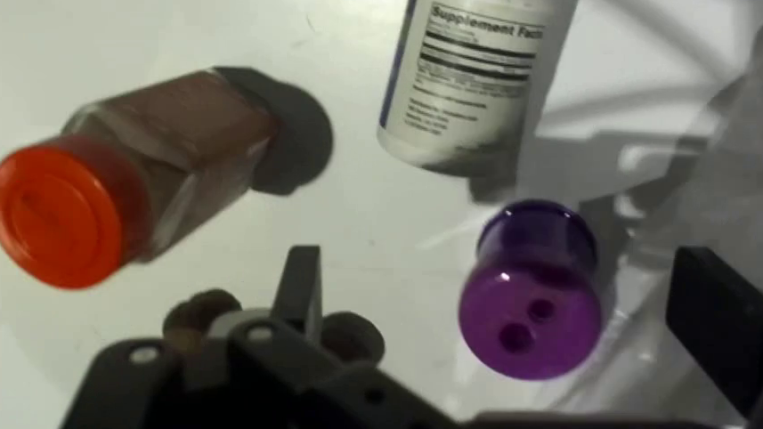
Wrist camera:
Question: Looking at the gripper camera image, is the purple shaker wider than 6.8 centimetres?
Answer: No

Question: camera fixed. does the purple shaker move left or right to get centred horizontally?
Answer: Left

